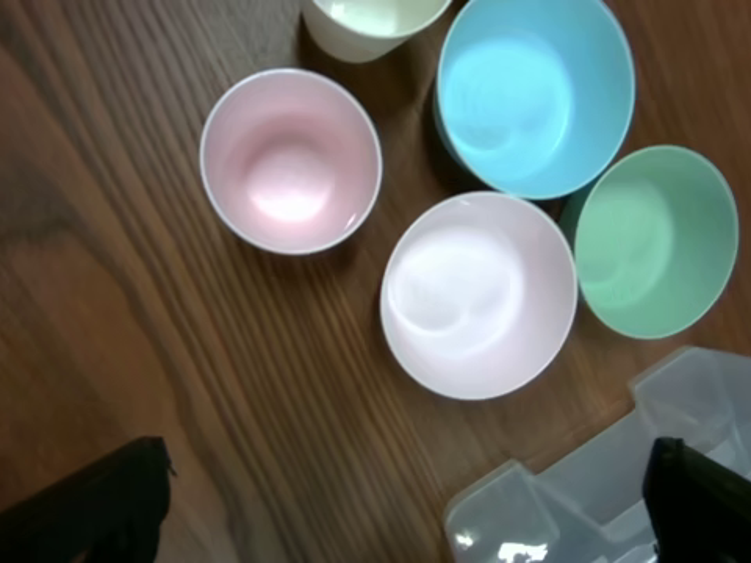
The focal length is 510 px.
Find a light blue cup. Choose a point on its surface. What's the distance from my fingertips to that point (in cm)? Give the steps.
Where the fingertips would meet: pixel (405, 462), depth ≈ 9.5 cm
Light blue cup: pixel (537, 75), depth ≈ 32.2 cm
Forward = object depth - fingertip depth = 32.2 - 9.5 = 22.7 cm
Right of the fingertips ≈ 8.1 cm
Down from the fingertips ≈ -16.5 cm
Straight-line distance = √(forward² + right² + down²) = √(22.7² + 8.1² + (-16.5)²) = 29.2 cm
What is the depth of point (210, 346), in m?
0.30
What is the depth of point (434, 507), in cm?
35.2
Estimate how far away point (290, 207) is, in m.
0.30
